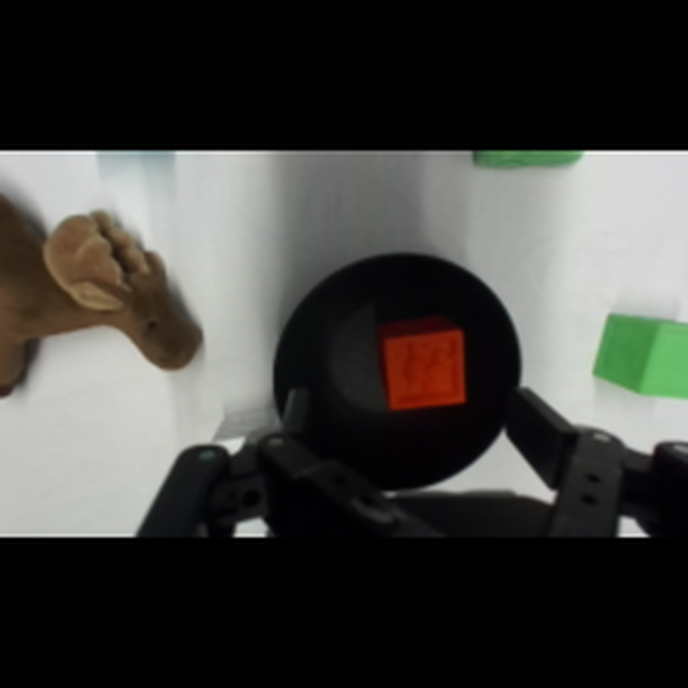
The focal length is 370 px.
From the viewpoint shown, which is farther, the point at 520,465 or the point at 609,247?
the point at 520,465

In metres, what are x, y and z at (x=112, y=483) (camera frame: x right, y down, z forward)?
(-0.212, 0.123, 0.338)

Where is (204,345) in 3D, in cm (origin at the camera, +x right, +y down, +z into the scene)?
(-11.9, -0.3, 31.3)

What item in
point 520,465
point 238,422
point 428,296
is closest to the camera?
point 428,296

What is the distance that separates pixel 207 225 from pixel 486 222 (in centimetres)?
22.3

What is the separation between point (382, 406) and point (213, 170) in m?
0.234

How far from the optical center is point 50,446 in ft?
1.073

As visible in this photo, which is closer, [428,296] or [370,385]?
[428,296]

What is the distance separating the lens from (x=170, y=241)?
0.962ft

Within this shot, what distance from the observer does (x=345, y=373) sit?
0.318 meters

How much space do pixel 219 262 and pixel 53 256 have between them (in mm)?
106

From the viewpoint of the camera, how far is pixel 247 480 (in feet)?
0.327

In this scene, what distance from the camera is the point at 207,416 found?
327 millimetres

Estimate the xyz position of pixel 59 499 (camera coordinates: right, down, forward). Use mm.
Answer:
(-260, 137, 338)

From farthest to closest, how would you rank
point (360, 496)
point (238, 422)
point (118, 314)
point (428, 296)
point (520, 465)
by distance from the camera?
1. point (520, 465)
2. point (238, 422)
3. point (428, 296)
4. point (118, 314)
5. point (360, 496)

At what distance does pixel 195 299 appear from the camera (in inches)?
11.96

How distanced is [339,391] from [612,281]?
252mm

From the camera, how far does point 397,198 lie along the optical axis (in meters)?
0.294

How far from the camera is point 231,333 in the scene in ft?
1.022

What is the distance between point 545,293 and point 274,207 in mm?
236

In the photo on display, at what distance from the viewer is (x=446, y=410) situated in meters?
0.317

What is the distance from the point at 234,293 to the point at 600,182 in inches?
12.13

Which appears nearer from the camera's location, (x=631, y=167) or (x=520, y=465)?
(x=631, y=167)
